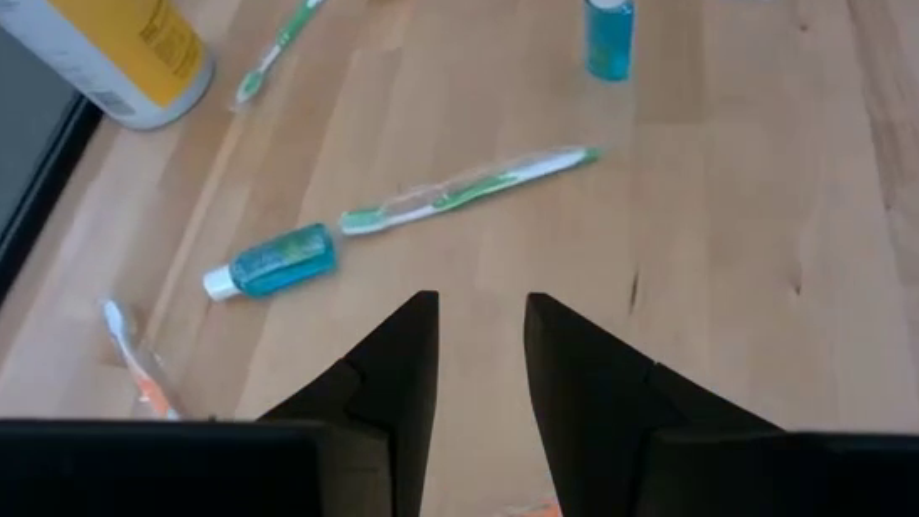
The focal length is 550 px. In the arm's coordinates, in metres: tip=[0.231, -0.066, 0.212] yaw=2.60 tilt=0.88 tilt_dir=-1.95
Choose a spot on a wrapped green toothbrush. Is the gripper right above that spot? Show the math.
Wrapped green toothbrush: pixel (466, 190)
Going straight down, the gripper lands at: (526, 451)
Gap right in the image ≈ -0.026 m
Gap up in the image ≈ 0.169 m
Image right, in the arm's axes = (cos(yaw), sin(yaw)) = (cos(2.60), sin(2.60)) = (-0.857, 0.516)
Image up, in the arm's axes = (-sin(yaw), cos(yaw)) = (-0.516, -0.857)
Move = gap right · image right + gap up · image up = -0.026 · (-0.857, 0.516) + 0.169 · (-0.516, -0.857) = (-0.065, -0.158) m
Goal = tip + move = (0.231, -0.066) + (-0.065, -0.158) = (0.166, -0.224) m
Distance to move = √((-0.065)² + (-0.158)²) = 0.171 m
Lined up (within 0.02 m)? 0.171 ≥ 0.02, so no
